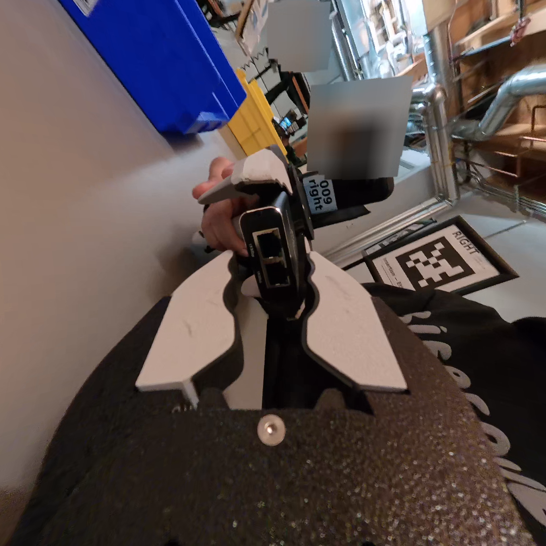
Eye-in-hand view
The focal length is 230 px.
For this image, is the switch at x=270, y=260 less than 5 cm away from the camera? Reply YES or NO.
NO
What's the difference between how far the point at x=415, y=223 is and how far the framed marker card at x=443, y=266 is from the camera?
44.6 cm
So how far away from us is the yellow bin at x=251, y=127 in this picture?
66.8 cm
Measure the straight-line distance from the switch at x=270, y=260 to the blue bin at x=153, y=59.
29.0 cm
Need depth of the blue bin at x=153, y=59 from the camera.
24.9 cm
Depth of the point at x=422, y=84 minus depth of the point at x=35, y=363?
300.3 cm
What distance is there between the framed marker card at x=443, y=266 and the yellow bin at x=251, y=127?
70.4 cm
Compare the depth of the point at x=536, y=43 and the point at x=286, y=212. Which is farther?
the point at x=536, y=43
